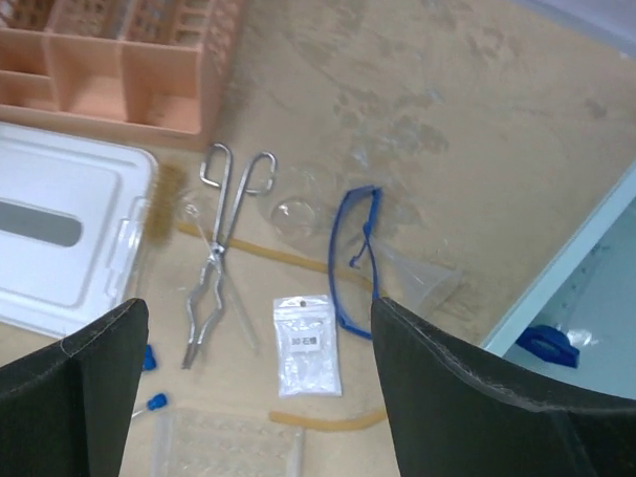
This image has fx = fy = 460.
Which is at a greater distance from the camera, the thing near x=329, y=425 or the bristle brush near x=168, y=201? Of the thing near x=329, y=425 and the bristle brush near x=168, y=201, the one farther from the camera is the bristle brush.
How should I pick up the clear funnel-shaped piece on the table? Gently, in case it's breakable.
For my lab report, what is the width of the small packet near x=306, y=344? The real-world width of the small packet near x=306, y=344 is close to 0.057 m.
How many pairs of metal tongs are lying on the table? There is one pair of metal tongs.
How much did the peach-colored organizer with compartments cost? I can't tell its price from the photo.
camera to the thing near x=9, y=237 distance pls Looking through the camera, the thing near x=9, y=237 is about 0.491 m away.
